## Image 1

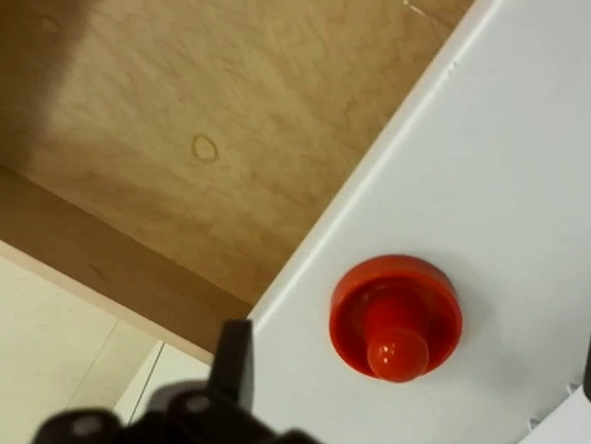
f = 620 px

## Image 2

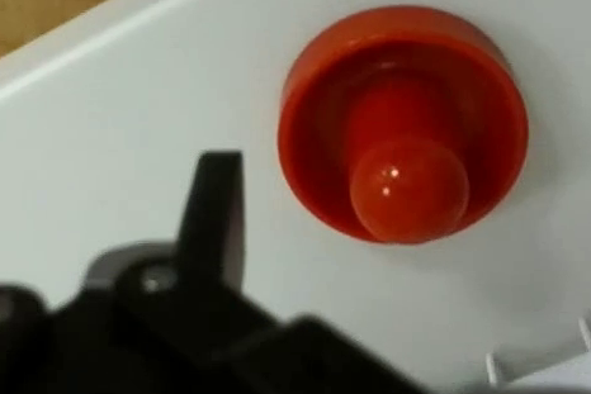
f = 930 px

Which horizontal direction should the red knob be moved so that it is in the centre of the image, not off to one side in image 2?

left

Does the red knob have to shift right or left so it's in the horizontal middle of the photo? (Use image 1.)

left

